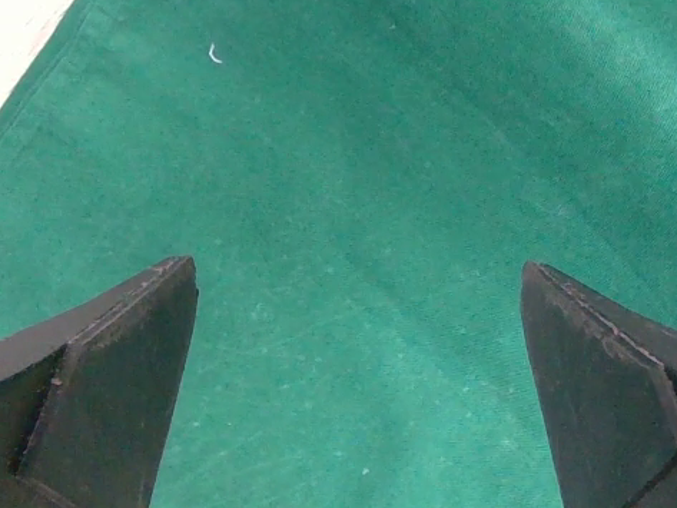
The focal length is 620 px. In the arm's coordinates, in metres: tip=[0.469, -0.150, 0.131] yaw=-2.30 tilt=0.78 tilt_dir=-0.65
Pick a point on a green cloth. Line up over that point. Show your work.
Green cloth: at (596, 63)
Going straight down, the gripper lands at: (380, 221)
Gap right in the picture: about 0.065 m
Gap up in the picture: about 0.053 m
Picture right, in the arm's axes = (cos(yaw), sin(yaw)) = (cos(-2.30), sin(-2.30)) = (-0.666, -0.746)
Picture up, in the arm's axes = (-sin(yaw), cos(yaw)) = (0.746, -0.666)
Move = gap right * picture right + gap up * picture up = 0.065 * (-0.666, -0.746) + 0.053 * (0.746, -0.666) = (-0.004, -0.084) m
New position = tip + move = (0.469, -0.150) + (-0.004, -0.084) = (0.465, -0.234) m
Length of the move = sqrt((-0.004)^2 + (-0.084)^2) = 0.084 m
Lined up before moving (within 0.02 m)? 0.084 >= 0.02, so no
